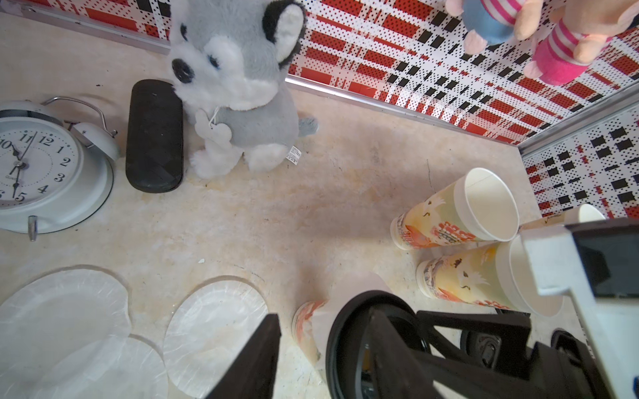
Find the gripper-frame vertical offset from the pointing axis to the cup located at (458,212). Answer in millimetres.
51 millimetres down
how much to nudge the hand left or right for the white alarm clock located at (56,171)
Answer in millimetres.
281 millimetres left
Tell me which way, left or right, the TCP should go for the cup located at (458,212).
right
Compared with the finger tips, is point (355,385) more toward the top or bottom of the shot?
bottom
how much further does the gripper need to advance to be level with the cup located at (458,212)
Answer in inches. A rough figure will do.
around 7 inches
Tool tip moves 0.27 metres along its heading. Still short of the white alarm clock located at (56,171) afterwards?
no
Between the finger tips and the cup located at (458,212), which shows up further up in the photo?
the cup located at (458,212)
